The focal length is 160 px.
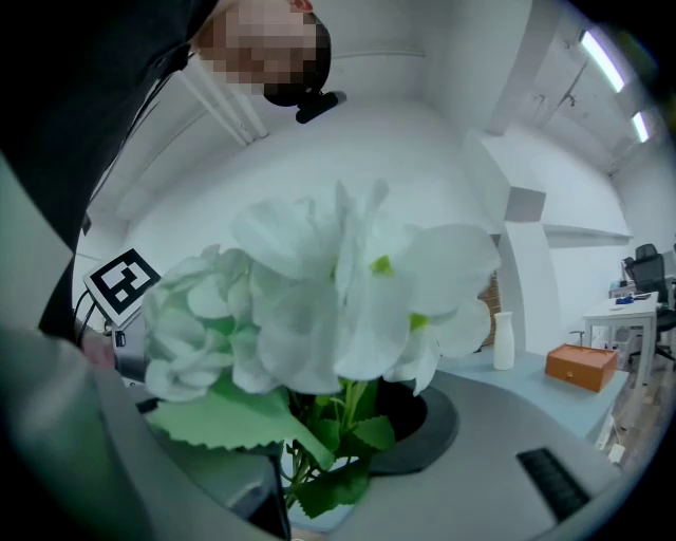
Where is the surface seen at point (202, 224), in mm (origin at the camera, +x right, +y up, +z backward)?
(-1164, 449, -1115)

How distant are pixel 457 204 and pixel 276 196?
1194 millimetres

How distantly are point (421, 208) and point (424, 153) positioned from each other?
507mm

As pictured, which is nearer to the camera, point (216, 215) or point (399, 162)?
point (399, 162)

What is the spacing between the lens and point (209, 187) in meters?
1.21

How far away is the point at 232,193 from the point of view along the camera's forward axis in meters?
1.11

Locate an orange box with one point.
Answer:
[580, 366]

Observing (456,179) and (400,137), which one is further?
(400,137)

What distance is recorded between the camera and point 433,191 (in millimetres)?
832

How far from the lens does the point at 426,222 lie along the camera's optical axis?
0.81 m

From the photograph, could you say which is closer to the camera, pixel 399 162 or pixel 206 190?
pixel 399 162

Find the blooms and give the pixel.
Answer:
(327, 308)

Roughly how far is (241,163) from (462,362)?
7.269ft

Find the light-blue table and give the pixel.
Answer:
(548, 397)

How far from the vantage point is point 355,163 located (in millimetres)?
960

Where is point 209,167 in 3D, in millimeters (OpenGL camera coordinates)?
(-1413, 1217, -1301)

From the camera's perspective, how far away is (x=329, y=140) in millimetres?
1049

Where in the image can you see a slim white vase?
(505,341)

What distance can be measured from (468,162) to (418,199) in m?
0.61

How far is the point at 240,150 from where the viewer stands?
1.24 metres

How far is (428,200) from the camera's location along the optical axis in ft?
2.72
